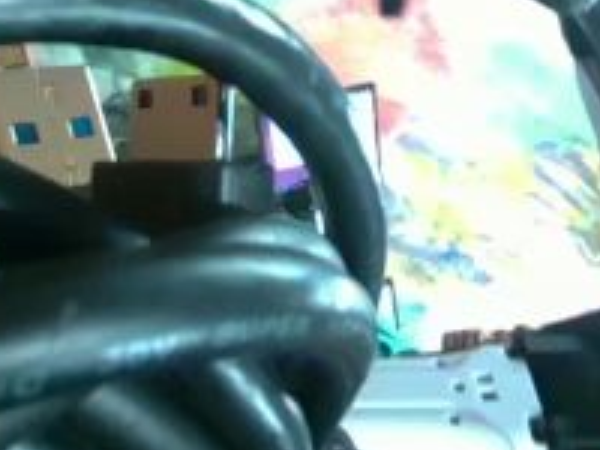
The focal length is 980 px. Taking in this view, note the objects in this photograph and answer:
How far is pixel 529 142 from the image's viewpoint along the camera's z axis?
107.08 inches

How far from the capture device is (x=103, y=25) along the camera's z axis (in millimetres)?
77

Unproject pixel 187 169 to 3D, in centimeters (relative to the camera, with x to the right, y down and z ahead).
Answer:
(-1.2, -0.6, 9.8)

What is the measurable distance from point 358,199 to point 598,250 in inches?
116.70

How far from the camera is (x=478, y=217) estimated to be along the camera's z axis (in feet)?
9.364

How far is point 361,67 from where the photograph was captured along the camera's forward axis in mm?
2571

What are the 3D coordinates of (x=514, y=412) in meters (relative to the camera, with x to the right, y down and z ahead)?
(0.098, 0.086, 0.474)

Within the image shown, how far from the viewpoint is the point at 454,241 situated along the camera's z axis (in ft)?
9.506

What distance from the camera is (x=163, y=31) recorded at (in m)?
0.080

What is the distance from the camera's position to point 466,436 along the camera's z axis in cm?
47.2

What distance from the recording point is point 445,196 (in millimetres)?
2809

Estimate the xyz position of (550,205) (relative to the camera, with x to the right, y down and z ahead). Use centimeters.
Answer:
(69.9, -6.2, 284.6)

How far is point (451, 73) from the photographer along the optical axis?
102.03 inches
